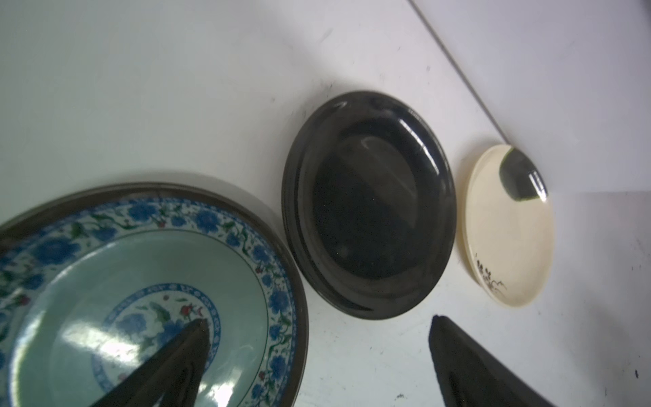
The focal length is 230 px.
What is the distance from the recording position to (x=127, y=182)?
0.11 metres

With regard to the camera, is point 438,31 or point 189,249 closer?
point 189,249

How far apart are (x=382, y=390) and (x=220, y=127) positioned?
20.4 cm

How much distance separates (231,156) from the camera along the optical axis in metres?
0.14

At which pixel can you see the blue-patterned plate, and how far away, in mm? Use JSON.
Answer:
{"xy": [141, 275], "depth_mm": 112}

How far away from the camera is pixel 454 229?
0.19 meters

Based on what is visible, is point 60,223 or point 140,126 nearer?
point 60,223

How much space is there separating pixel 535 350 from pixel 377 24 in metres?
0.36

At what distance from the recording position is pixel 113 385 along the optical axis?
106 mm

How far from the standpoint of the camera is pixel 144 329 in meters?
0.11

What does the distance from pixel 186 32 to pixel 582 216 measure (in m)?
0.51

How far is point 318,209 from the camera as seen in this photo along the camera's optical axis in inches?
5.77

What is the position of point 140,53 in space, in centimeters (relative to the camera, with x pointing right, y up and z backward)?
(-9.8, 7.5, -12.4)

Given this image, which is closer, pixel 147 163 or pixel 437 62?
pixel 147 163

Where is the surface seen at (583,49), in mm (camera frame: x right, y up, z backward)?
(190, 102, -165)

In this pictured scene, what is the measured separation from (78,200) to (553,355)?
1.478ft

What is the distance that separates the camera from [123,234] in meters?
0.11

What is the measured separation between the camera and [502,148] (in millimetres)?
232
